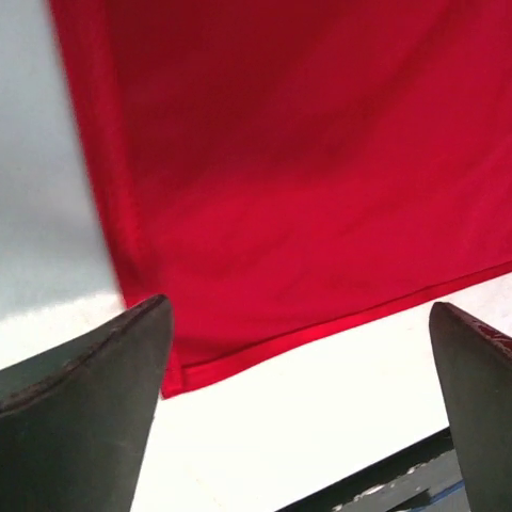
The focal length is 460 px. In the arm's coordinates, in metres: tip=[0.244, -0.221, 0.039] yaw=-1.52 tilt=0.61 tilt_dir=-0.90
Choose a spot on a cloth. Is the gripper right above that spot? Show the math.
Cloth: pixel (354, 154)
Spot straight below the gripper: (255, 262)
Error right in the picture ≈ 0.043 m
Error up in the picture ≈ 0.036 m
Picture right, in the arm's axes = (cos(yaw), sin(yaw)) = (cos(-1.52), sin(-1.52)) = (0.051, -0.999)
Picture up, in the arm's axes = (-sin(yaw), cos(yaw)) = (0.999, 0.051)
Move = error right × picture right + error up × picture up = 0.043 × (0.051, -0.999) + 0.036 × (0.999, 0.051) = (0.038, -0.041) m
New position = tip + move = (0.244, -0.221) + (0.038, -0.041) = (0.282, -0.262) m
Distance to move = √(0.038² + (-0.041)²) = 0.056 m
Lined up (within 0.02 m)? 0.056 ≥ 0.02, so no
